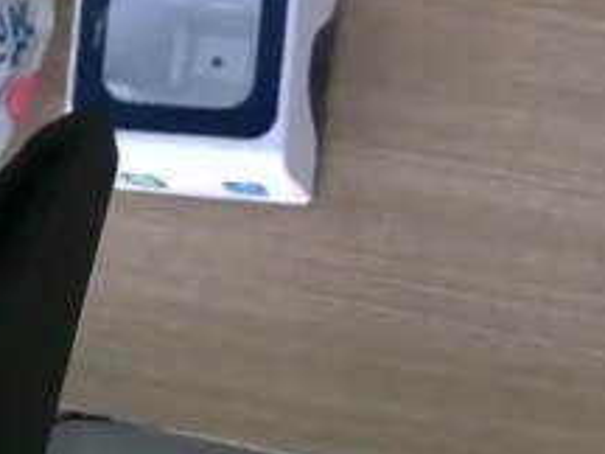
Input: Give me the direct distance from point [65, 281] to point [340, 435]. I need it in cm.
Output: 29.1
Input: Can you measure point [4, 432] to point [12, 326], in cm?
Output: 1.0
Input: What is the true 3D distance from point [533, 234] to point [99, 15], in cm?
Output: 20.2
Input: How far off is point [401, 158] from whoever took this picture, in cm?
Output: 40.1
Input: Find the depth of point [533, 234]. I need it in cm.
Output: 38.4
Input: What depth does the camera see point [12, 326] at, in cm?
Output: 9.6
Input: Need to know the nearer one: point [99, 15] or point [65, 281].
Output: point [65, 281]
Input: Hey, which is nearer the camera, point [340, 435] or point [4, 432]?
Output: point [4, 432]
